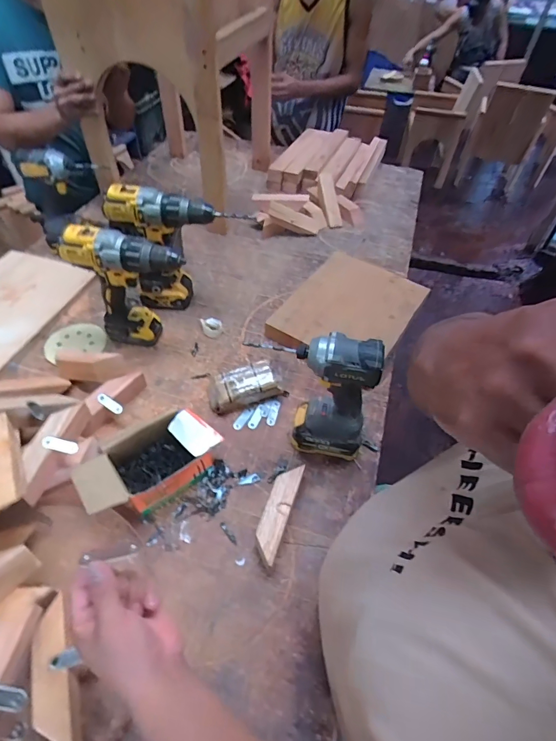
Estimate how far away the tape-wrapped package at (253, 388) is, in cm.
74.0
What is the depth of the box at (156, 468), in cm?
62.0
